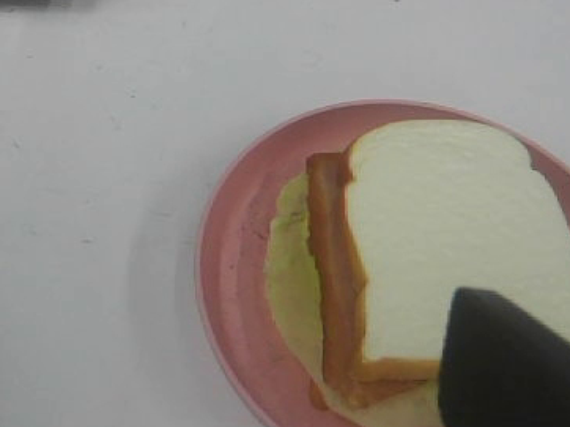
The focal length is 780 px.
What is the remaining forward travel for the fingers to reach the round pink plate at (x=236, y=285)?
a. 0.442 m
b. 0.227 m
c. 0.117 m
b
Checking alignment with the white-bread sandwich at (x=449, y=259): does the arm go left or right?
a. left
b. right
b
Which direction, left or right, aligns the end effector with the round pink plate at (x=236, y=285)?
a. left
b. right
b
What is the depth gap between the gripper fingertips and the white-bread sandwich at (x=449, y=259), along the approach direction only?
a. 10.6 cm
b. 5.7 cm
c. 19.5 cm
c
